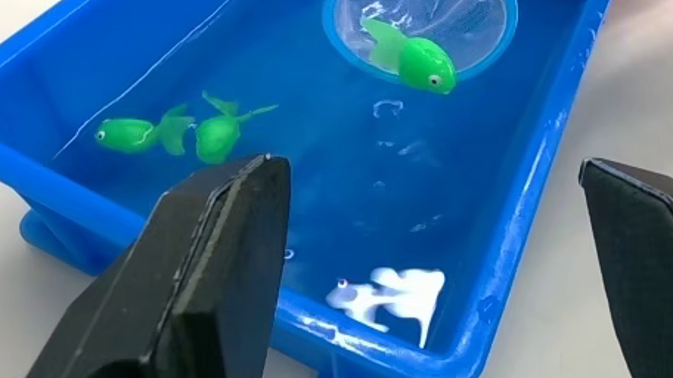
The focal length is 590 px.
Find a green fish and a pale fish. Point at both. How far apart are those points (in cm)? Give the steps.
Green fish: pixel (411, 55), depth ≈ 21.9 cm
Pale fish: pixel (390, 300), depth ≈ 20.5 cm
Difference across the image ≈ 8.8 cm
Depth difference = 21.9 - 20.5 = 1.4 cm
Straight-line distance = √(difference across the image² + depth difference²) = √(8.8² + 1.4²) = 8.9 cm
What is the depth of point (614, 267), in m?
0.09
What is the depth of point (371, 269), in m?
0.21
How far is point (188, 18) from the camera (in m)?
0.25
